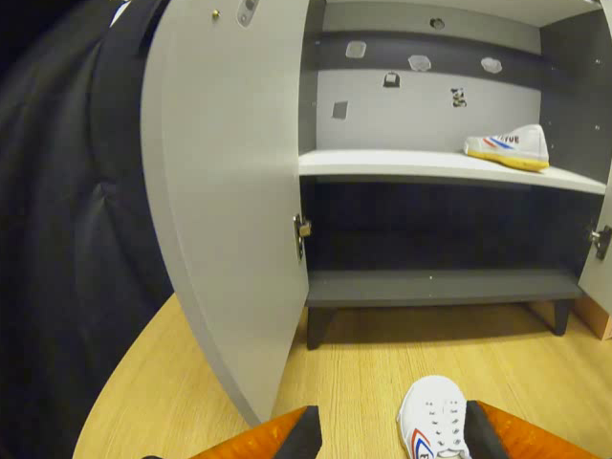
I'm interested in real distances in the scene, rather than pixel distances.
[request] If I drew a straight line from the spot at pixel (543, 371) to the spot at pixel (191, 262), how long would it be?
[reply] ~49.8 cm
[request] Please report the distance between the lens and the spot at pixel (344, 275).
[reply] ~47.0 cm
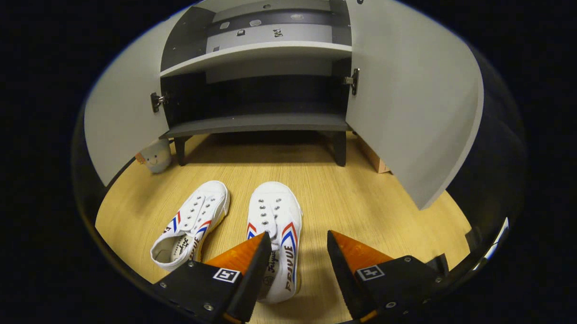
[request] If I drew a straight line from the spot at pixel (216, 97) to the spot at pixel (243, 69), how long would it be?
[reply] ~15.9 cm
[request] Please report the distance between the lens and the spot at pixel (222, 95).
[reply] ~49.0 cm
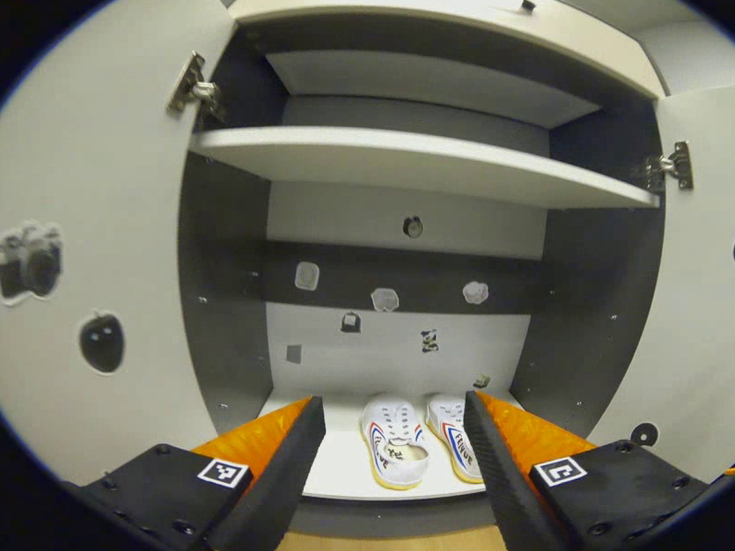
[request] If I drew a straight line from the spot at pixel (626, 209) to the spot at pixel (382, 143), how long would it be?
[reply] ~35.1 cm
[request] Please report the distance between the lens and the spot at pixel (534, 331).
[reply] ~48.0 cm
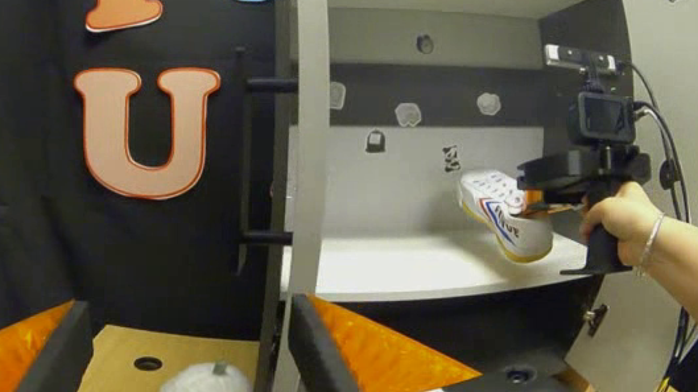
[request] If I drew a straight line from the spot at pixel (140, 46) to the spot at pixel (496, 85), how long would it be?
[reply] ~69.8 cm
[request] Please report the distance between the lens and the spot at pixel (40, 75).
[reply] ~70.0 cm
